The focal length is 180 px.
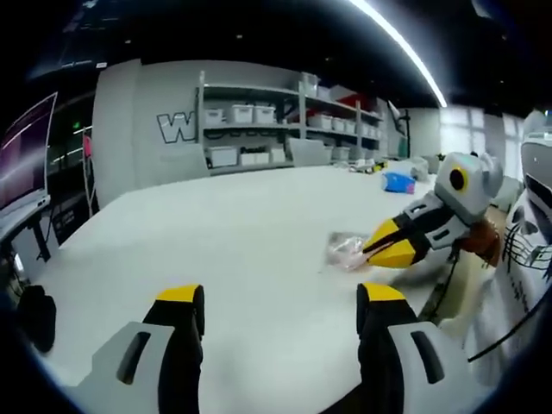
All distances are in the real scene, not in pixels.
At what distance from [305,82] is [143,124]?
2.513m

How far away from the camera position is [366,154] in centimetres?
354.4

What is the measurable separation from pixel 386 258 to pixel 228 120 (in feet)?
7.596

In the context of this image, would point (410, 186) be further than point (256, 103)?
No

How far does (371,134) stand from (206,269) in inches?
165.79

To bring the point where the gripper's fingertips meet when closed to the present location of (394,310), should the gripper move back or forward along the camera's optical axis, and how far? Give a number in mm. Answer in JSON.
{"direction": "back", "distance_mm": 57}

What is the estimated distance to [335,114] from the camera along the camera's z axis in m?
3.160

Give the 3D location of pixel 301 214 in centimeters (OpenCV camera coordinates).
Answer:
(5.2, 1.4, 44.0)

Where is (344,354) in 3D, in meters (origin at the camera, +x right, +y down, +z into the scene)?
(0.054, 0.121, 0.108)

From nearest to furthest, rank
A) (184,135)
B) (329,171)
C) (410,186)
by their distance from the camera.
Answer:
(410,186) → (329,171) → (184,135)

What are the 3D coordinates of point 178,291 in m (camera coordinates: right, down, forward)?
(-0.061, 0.049, 0.089)

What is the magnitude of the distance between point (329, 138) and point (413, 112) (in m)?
3.315

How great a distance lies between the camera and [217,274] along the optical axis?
8.70 inches

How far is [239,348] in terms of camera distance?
0.393 ft

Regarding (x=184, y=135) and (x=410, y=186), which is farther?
(x=184, y=135)

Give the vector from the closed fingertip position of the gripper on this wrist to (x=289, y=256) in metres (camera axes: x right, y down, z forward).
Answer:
(0.017, 0.021, 0.141)

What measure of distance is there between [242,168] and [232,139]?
1.773 feet

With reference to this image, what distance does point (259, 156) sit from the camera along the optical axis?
2.515 meters

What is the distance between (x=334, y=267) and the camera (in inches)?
9.15

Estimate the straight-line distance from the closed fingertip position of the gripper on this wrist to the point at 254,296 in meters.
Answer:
0.082

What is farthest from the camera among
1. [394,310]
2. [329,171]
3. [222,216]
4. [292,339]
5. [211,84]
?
[211,84]

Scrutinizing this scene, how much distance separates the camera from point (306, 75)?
7.531 feet

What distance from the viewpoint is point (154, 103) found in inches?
72.87

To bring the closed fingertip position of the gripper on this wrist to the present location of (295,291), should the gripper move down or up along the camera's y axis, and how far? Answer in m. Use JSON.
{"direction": "down", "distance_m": 0.044}

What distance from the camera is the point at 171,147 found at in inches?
85.95

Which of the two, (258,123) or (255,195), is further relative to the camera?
(258,123)

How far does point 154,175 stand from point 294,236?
2625 millimetres
